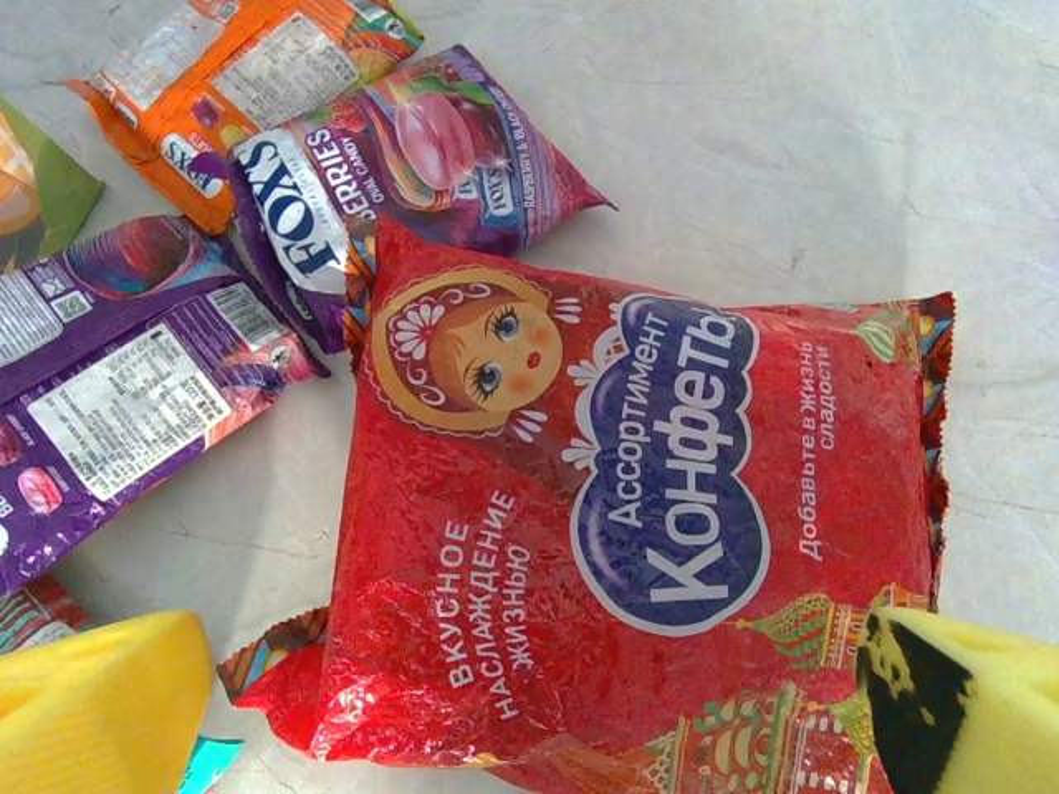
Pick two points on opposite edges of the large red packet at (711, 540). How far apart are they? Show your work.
Real size ≈ 20.0 cm
Edge pixels: (344, 492), (936, 570)
Size in the image = √((936 - 344)² + (570 - 492)²) = 597 px
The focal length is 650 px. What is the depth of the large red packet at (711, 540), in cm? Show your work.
Depth = focal length · real size / size in the image = 650 · 20.0 / 597 = 21.8 cm
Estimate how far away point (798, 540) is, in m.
0.203
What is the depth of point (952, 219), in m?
0.293
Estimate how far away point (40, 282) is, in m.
0.273
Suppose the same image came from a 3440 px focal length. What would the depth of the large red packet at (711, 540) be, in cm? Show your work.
Depth = focal length · real size / size in the image = 3440 · 20.0 / 597 = 115.2 cm
